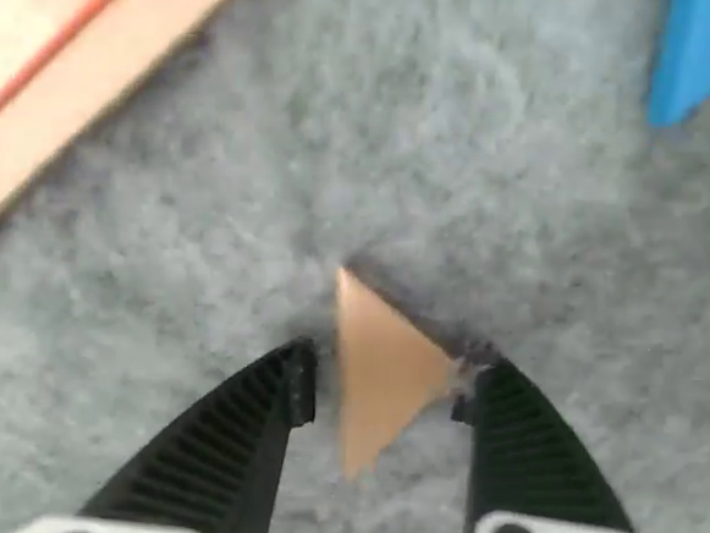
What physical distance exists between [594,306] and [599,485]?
1.64 inches

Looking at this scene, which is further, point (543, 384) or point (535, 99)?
point (543, 384)

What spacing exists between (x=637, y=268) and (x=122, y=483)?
0.335ft

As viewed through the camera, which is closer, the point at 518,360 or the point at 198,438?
the point at 198,438

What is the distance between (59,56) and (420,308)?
78mm

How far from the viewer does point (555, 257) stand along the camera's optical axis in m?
0.111

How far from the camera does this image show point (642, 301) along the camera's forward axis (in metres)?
0.115

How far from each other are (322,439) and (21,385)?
0.066m

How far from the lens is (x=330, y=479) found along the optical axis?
0.133 m

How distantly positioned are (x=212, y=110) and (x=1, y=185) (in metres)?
0.037

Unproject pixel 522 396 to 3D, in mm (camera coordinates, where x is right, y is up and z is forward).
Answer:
(32, -25, 106)

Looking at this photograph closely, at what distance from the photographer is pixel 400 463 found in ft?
0.432

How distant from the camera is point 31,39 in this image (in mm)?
84

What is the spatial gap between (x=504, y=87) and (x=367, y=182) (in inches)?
1.16

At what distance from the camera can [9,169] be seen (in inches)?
3.62

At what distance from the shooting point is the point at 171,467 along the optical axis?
8.7cm

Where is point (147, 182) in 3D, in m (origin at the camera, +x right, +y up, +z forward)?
(-0.038, 0.016, 0.103)

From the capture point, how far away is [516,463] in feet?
0.295

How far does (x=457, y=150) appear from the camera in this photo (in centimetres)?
10.2

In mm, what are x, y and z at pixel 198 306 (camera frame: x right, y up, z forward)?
(-32, -8, 113)

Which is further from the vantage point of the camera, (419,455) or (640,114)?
(419,455)
